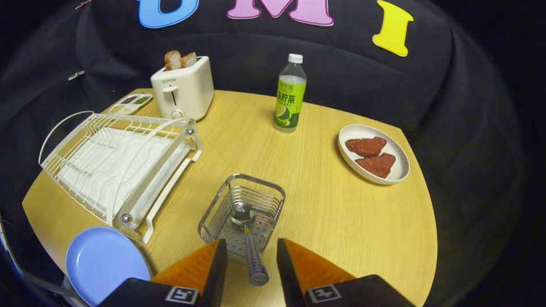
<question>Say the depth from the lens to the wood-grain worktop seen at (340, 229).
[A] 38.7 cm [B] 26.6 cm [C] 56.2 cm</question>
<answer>[B]</answer>
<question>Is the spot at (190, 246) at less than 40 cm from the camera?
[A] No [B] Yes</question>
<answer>[B]</answer>
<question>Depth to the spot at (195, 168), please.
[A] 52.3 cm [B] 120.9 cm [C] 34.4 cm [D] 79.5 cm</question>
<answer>[C]</answer>
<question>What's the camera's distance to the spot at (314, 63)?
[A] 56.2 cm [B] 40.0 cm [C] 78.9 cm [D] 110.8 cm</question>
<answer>[A]</answer>
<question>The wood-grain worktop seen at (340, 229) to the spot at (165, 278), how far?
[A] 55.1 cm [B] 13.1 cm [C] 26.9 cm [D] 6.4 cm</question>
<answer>[C]</answer>
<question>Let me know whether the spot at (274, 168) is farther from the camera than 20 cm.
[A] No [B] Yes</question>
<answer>[B]</answer>
